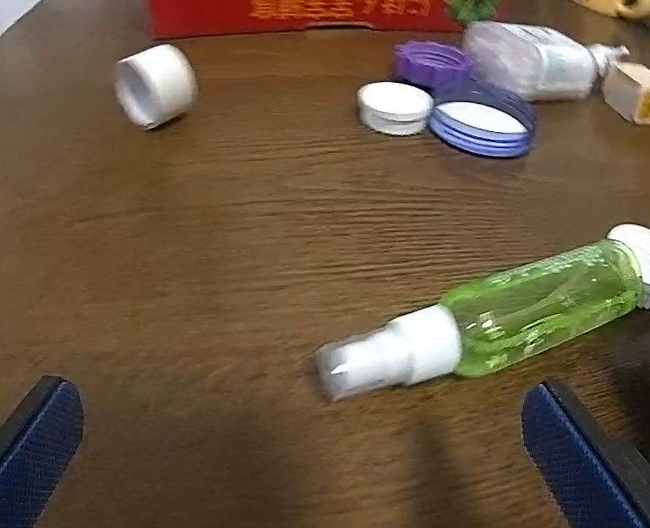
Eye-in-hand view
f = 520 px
closest to lens, pixel (490, 56) or pixel (76, 211) = pixel (76, 211)
d(pixel (490, 56), pixel (455, 2)) (centimeters) = 12
range to pixel (408, 245) (centimeters) = 22
pixel (163, 245) z-depth (centimeters) = 21
pixel (76, 211) / pixel (494, 48) distance (centimeters) = 28
